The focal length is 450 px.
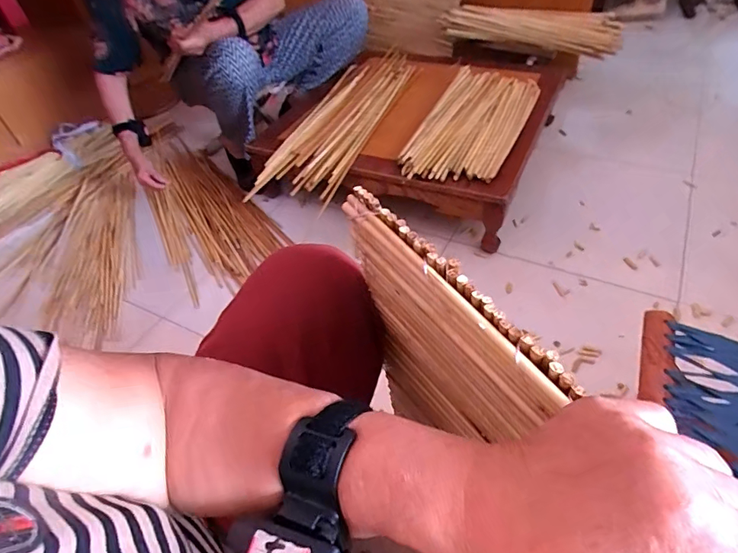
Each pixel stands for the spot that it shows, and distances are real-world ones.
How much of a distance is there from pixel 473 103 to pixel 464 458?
1.10 m

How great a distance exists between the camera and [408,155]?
100.9cm

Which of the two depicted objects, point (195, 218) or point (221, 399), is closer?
point (221, 399)

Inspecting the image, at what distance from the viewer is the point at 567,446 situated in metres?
0.20

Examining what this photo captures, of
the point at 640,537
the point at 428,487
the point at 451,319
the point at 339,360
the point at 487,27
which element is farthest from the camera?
the point at 487,27

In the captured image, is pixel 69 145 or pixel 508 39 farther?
pixel 69 145

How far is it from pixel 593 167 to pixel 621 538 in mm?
1252

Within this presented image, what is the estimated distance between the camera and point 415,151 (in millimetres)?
1019

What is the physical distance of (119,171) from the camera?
1441mm

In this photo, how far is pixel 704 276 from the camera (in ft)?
3.13

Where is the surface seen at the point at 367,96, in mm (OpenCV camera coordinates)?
(-3, -512, 1270)

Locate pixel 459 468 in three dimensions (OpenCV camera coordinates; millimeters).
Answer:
(42, 90, 210)

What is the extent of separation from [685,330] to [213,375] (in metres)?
0.59

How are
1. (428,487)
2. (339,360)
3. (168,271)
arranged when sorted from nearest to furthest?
(428,487), (339,360), (168,271)

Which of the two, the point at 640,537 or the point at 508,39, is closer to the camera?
the point at 640,537

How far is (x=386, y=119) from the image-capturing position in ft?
3.85

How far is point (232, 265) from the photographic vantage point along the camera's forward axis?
1.12 metres

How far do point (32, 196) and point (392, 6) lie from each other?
1.35 meters

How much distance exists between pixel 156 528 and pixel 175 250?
1.05 metres

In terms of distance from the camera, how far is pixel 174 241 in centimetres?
121.0

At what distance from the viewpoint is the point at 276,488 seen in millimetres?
245

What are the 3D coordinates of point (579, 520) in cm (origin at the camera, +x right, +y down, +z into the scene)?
(8.1, 9.4, 17.2)

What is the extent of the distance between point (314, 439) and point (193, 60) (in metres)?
1.11
